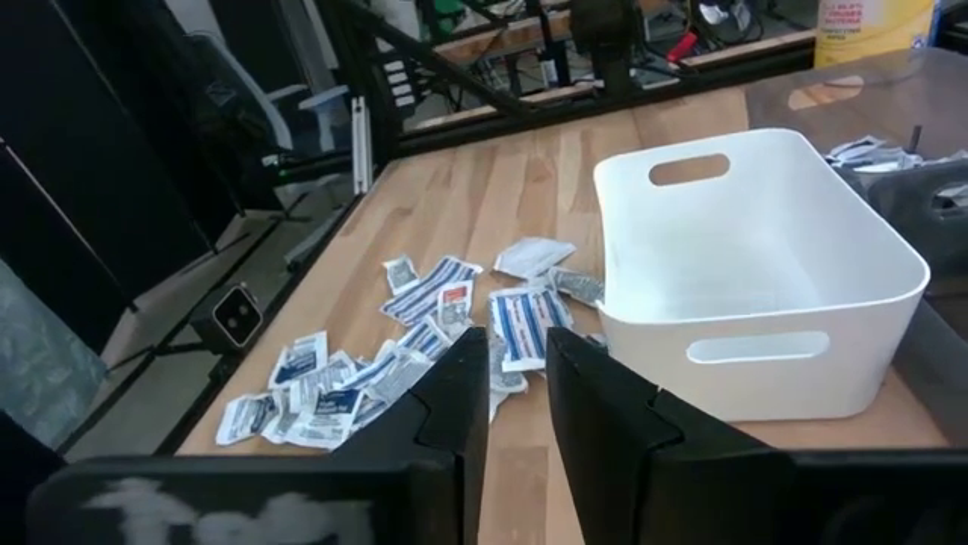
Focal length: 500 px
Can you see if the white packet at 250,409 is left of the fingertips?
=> Yes
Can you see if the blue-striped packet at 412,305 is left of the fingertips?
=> Yes
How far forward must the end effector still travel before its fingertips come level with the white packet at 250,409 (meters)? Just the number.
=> 0.21
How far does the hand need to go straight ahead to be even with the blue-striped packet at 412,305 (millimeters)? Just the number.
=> 298
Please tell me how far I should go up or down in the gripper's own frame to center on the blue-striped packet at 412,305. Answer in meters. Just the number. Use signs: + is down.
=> 0.12
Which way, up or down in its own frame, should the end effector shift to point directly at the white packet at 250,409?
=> down
